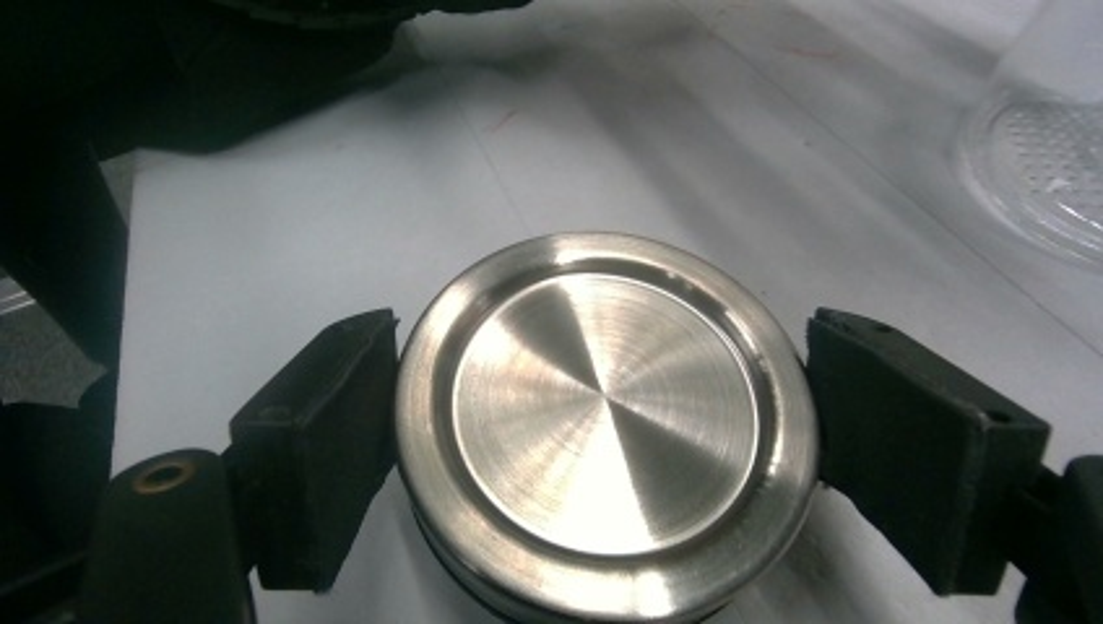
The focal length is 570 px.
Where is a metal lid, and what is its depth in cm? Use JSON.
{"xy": [607, 419], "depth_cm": 8.1}
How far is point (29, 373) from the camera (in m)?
1.044
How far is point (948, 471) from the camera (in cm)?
6.7
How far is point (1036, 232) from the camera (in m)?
0.133
